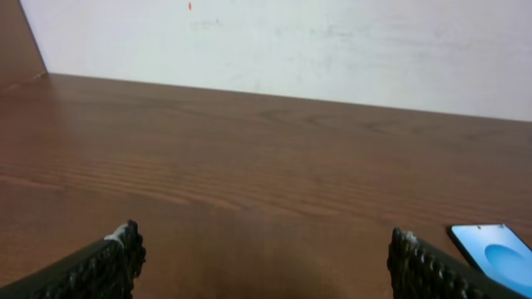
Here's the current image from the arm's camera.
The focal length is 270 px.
**How much farther forward along the gripper's axis is the phone than the fingertips, in inches? Format: JSON**
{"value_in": 5.7}

**distance left right from fingers to the phone, in inches? Format: JSON Count right as positive.**
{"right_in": 9.6}

**wrist cam: the phone above or below the jaws' center line, how far
[inches] Format: JSON Count down as positive.**
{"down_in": 5.9}

